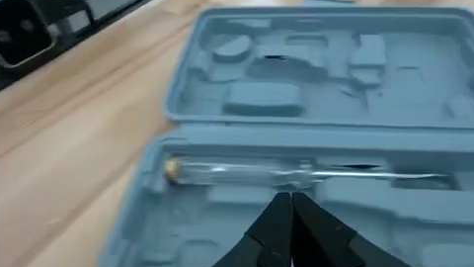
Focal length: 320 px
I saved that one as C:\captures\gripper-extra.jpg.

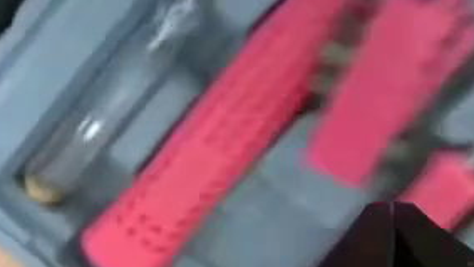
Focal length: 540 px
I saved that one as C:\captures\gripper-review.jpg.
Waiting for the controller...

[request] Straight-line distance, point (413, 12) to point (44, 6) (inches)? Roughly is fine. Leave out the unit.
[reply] 4
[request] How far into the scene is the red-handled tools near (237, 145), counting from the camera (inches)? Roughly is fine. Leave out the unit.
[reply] 6
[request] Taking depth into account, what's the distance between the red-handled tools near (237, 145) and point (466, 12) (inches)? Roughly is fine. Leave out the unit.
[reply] 3
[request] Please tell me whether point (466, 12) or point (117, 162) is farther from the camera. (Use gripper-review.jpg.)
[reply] point (117, 162)
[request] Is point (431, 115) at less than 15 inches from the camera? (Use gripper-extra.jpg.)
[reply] Yes
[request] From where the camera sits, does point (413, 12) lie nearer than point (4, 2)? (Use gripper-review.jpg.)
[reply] Yes
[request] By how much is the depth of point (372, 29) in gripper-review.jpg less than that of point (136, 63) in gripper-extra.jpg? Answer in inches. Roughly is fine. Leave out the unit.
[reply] 5
